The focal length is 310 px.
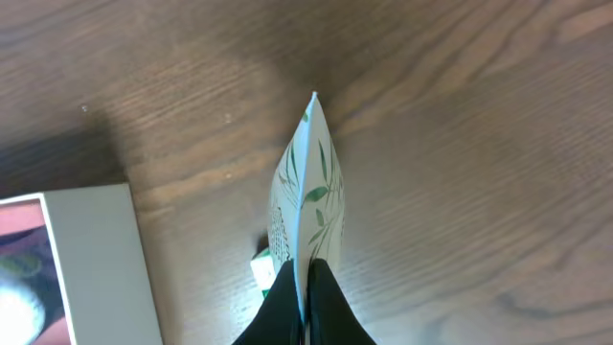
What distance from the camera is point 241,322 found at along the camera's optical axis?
28.1cm

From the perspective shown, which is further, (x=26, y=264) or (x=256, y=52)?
(x=256, y=52)

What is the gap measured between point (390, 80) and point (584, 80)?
0.163 metres

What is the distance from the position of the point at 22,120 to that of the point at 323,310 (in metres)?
0.356

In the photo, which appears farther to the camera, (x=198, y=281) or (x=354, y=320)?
(x=198, y=281)

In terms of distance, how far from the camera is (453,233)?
0.269 metres

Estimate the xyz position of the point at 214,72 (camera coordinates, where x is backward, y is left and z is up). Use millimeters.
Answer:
(-278, 80, 89)

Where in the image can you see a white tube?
[308, 182]

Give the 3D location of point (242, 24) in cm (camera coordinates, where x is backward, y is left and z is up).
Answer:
(-27.6, 5.4, 13.1)

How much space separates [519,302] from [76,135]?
0.425 metres

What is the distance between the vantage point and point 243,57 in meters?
0.276

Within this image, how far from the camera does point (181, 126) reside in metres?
0.280

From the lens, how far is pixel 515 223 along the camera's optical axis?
0.875 feet

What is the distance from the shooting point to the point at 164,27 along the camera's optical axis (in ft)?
0.916

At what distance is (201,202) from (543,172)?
11.81 inches

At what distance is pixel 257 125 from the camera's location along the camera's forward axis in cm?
27.6

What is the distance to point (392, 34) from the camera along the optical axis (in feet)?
0.881

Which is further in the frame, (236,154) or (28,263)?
(236,154)
